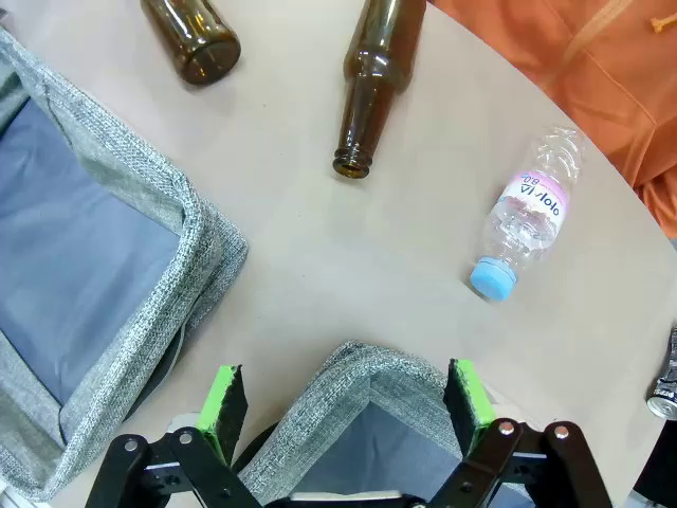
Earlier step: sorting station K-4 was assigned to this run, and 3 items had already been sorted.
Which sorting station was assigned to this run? Station K-4
Could you check which is nearer to the camera, the spot at pixel [626, 443] or the spot at pixel [143, 199]? The spot at pixel [143, 199]
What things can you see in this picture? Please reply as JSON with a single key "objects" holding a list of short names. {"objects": ["table", "brown glass bottles", "clear plastic bottle", "fabric bins", "can", "orange cloth", "gripper"]}
Say whether the small pink-labelled bottle @ [526, 224] is located less than 10 centimetres from the camera that shot this. No
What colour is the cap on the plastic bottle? Light blue
Can you tell how far the spot at pixel [232, 110] is from the camera? 27.9 centimetres
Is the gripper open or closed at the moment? The gripper is open.
